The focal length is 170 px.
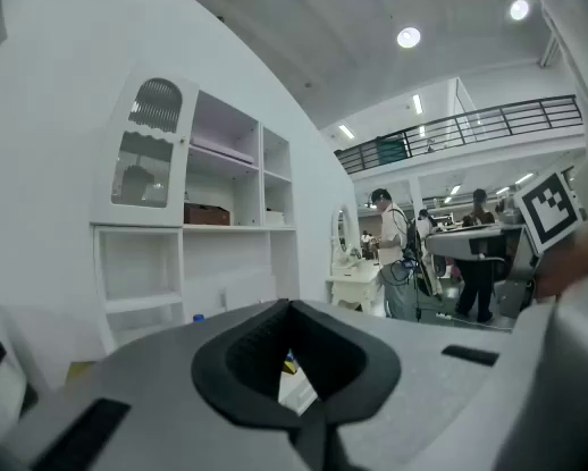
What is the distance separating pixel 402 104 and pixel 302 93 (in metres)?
3.043

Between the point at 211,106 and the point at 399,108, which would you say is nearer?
the point at 211,106

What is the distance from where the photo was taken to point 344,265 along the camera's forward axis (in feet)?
6.477

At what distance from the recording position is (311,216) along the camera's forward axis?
1.702 m

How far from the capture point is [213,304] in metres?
0.901

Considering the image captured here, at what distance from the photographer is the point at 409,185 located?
390.2 cm

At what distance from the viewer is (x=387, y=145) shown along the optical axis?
13.759ft

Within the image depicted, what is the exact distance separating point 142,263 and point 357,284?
166.7 centimetres

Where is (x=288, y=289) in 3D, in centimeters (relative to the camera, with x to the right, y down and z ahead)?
(-3.4, 37.5, 115.4)

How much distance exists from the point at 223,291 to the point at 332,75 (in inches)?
209.06

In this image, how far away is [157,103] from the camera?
0.417 meters

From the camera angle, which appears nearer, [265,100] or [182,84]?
[182,84]

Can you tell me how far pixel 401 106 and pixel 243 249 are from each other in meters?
5.905

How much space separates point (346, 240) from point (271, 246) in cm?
134.9

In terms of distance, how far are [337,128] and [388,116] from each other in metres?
1.666

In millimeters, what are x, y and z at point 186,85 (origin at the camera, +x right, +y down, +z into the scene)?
(-464, -634, 494)

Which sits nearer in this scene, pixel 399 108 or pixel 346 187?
pixel 346 187

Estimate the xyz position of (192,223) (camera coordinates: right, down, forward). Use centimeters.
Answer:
(-40.7, -4.4, 62.2)

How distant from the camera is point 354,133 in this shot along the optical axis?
16.124 ft

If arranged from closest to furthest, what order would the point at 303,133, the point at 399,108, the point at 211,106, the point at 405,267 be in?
1. the point at 211,106
2. the point at 405,267
3. the point at 303,133
4. the point at 399,108

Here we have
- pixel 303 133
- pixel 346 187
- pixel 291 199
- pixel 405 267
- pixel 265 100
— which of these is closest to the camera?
pixel 291 199

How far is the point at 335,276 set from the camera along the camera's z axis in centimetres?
184.5

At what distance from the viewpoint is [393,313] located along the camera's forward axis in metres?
1.810
